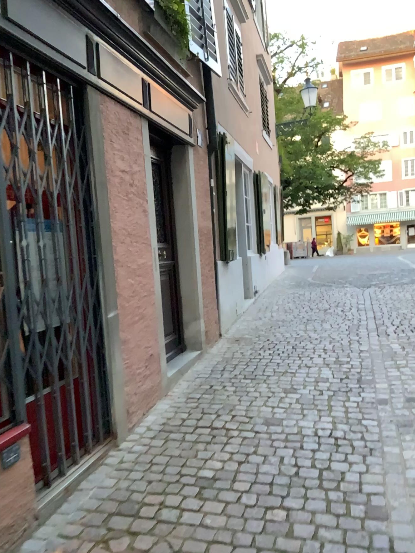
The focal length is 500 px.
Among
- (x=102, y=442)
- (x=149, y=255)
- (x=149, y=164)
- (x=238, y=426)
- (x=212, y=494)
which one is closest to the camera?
(x=212, y=494)

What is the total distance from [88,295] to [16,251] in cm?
69

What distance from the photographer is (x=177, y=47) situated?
4518 mm

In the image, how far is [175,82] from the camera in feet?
14.6

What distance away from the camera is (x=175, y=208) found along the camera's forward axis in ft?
15.7

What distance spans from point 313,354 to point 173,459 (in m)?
2.27

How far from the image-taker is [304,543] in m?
2.01

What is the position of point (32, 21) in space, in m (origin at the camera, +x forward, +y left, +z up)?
(2.38, 0.83, 1.21)

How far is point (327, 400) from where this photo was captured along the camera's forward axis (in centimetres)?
349

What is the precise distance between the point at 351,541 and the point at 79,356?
161cm

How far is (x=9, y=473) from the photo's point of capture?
80.5 inches

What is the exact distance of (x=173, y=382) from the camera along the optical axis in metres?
4.09

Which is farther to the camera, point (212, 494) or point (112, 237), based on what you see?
point (112, 237)

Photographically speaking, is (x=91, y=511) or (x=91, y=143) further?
(x=91, y=143)

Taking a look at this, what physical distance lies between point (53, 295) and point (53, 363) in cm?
35

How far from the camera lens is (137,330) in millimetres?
3433

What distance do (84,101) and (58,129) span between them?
0.35m

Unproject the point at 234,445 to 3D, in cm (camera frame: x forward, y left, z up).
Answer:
(291, -15, -98)

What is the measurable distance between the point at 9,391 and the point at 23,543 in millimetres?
626

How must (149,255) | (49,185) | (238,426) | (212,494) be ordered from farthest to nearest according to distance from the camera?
(149,255) → (238,426) → (49,185) → (212,494)

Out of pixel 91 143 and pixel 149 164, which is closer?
pixel 91 143

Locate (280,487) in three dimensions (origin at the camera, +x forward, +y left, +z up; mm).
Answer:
(2424, -355, -1022)

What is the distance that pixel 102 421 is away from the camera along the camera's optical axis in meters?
3.05
